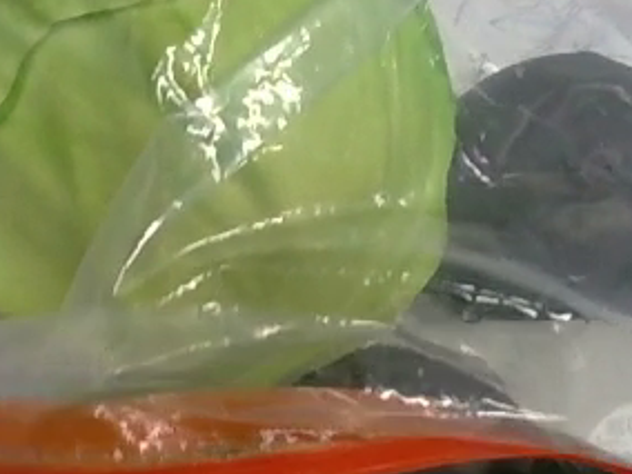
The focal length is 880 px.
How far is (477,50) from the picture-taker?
223 millimetres

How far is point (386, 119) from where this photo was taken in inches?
5.83

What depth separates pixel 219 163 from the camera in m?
0.14

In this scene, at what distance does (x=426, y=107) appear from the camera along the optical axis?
0.15 metres

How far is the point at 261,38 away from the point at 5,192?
4.7 cm

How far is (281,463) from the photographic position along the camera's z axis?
0.12m

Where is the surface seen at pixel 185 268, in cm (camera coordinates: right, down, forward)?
(-2.0, 0.5, 13.7)

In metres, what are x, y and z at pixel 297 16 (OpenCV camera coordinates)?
(-0.003, -0.035, 0.145)

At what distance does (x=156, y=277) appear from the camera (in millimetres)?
137

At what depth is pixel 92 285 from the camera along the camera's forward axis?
0.14 m

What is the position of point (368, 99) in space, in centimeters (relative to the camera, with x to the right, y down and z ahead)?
(0.8, -2.2, 14.7)

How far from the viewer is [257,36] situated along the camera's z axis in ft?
0.47

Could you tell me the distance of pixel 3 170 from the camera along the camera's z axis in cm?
13.8
